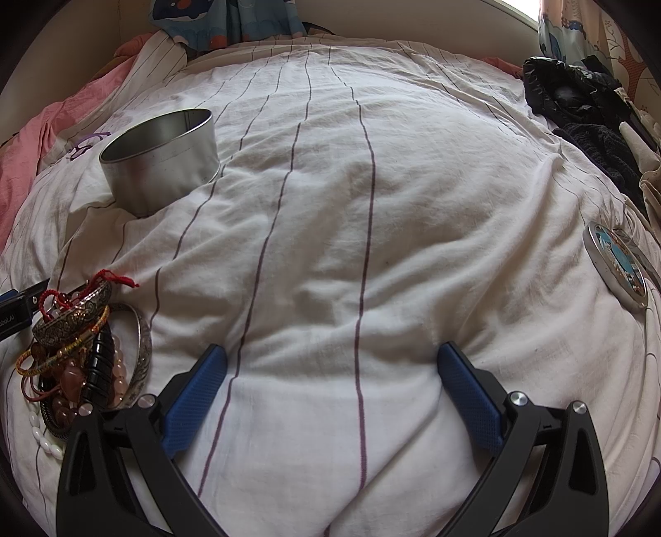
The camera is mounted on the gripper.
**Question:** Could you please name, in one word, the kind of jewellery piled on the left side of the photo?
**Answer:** Bracelets

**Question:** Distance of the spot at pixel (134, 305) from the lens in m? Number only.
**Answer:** 0.104

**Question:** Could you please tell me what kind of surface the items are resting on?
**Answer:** White striped bedding

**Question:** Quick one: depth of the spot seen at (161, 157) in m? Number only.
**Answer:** 0.119

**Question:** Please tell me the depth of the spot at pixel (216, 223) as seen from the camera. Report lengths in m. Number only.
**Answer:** 0.128

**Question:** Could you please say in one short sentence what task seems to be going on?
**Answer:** The gripper is open and empty above the fabric, perhaps about to pick up or sort the small items around it.

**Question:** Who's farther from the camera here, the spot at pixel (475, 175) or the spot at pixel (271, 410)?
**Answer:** spot at pixel (475, 175)

